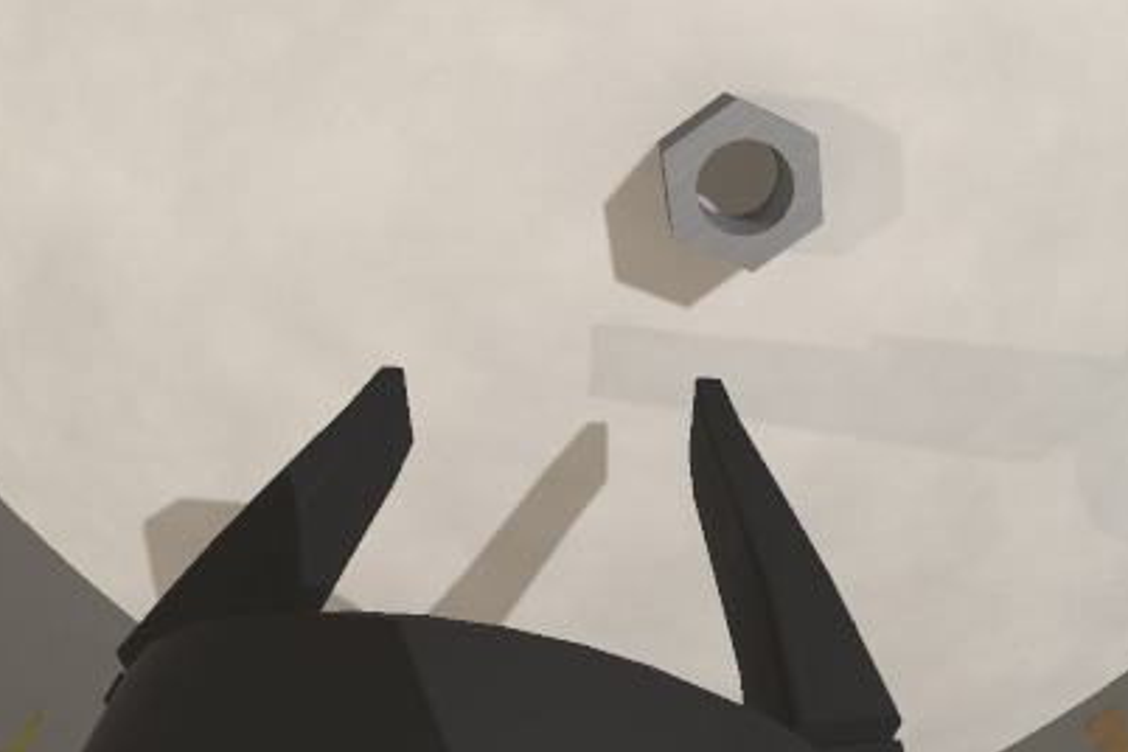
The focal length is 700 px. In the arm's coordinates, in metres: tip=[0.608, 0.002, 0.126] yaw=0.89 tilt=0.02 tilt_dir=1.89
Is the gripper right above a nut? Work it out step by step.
Nut: pixel (753, 225)
Where the gripper would land: (559, 346)
Offset right in the image ≈ 0.043 m
Offset up in the image ≈ 0.036 m
Image right, in the arm's axes = (cos(yaw), sin(yaw)) = (cos(0.89), sin(0.89)) = (0.629, 0.777)
Image up, in the arm's axes = (-sin(yaw), cos(yaw)) = (-0.777, 0.629)
Move = offset right × image right + offset up × image up = 0.043 × (0.629, 0.777) + 0.036 × (-0.777, 0.629) = (-0.001, 0.056) m
Target = tip + move = (0.608, 0.002) + (-0.001, 0.056) = (0.607, 0.058) m
Distance to move = √((-0.001)² + 0.056²) = 0.056 m
Lined up (within 0.02 m)? 0.056 ≥ 0.02, so no
